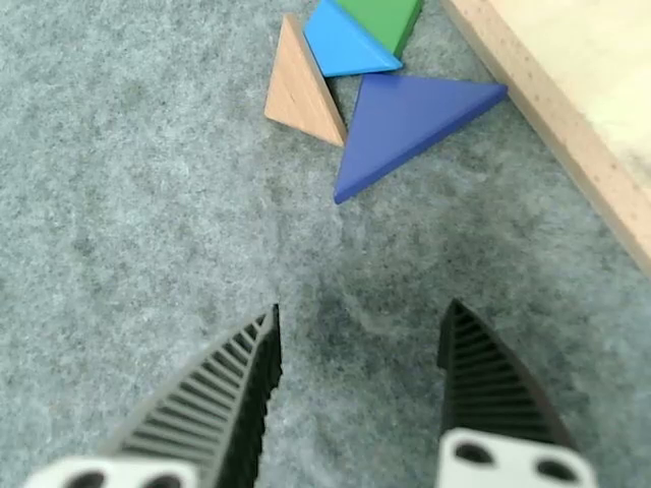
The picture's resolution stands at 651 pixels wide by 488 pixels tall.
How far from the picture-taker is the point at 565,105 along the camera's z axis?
12.6 cm

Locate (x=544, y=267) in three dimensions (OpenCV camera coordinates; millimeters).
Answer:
(61, 8, 124)

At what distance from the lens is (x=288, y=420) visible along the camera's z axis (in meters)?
0.13

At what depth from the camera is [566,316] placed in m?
0.12

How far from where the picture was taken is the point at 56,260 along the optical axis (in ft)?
0.53

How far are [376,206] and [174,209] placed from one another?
0.07 metres

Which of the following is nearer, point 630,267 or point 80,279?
point 630,267

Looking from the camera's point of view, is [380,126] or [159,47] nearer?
[380,126]

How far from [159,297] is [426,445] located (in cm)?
9.2

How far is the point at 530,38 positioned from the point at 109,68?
0.15 metres

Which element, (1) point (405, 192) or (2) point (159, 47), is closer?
(1) point (405, 192)

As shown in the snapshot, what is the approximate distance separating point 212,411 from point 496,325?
77 millimetres

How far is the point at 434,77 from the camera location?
14.6 cm

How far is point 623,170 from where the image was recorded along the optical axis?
4.68 inches

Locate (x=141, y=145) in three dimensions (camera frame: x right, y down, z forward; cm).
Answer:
(-6.2, -3.3, 16.6)

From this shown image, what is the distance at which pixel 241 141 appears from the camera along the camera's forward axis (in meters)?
0.16

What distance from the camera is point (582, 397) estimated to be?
0.378ft

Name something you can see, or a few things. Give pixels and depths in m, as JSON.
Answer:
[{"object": "dark blue triangle", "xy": [408, 117], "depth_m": 0.139}]
